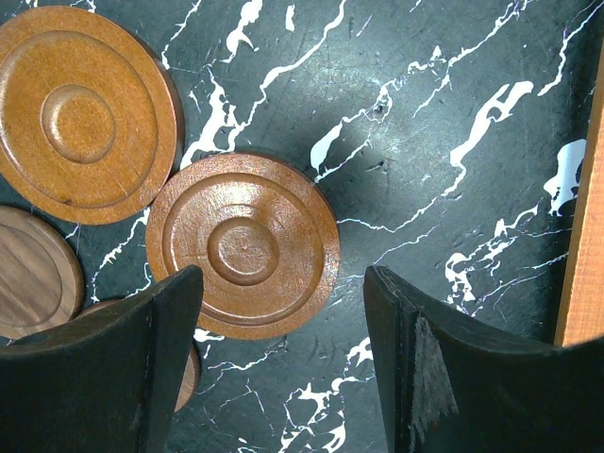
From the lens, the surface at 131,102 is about 19 cm away.
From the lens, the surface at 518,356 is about 5 cm away.
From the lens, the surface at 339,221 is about 21 cm away.
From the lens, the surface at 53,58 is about 19 cm away.
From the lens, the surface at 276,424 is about 25 cm away.
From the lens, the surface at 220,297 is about 22 cm away.
